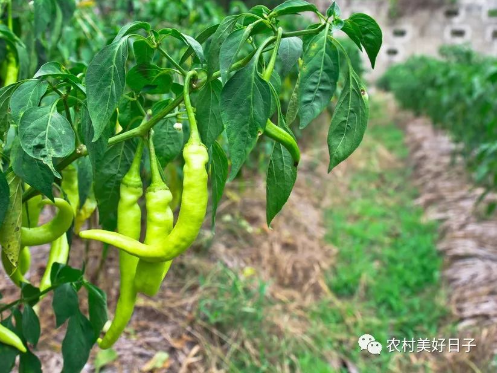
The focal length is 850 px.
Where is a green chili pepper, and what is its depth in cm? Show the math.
Position in the image: (125, 259)
Opposite edges: (111, 346), (141, 142)
Size in the image = sqrt((141 - 111)^2 + (346 - 142)^2) = 206 px
Physical size: about 18.6 cm
Distance from the camera = focal length * physical size / size in the image = 850 * 18.6 / 206 = 76.7 cm
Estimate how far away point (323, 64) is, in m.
0.71
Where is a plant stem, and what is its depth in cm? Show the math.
Position in the image: (190, 107)
Opposite edges: (188, 71), (195, 142)
Size in the image = sqrt((195 - 188)^2 + (142 - 71)^2) = 71 px
Physical size: about 5.9 cm
Distance from the camera = focal length * physical size / size in the image = 850 * 5.9 / 71 = 70.6 cm
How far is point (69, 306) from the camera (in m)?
0.93
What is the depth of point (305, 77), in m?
0.71
